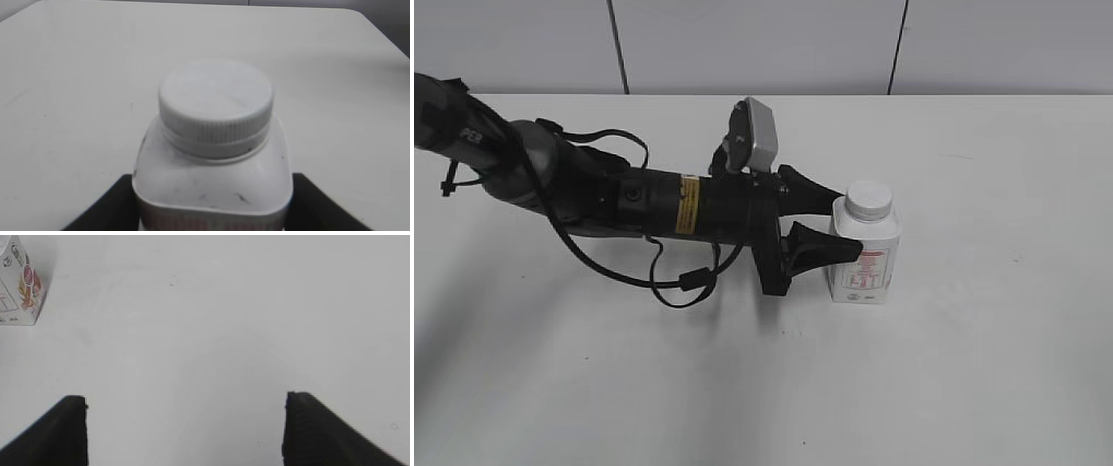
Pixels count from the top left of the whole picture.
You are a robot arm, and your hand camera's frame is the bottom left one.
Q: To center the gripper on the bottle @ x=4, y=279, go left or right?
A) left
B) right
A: A
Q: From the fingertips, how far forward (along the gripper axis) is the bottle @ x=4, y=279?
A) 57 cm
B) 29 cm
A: B
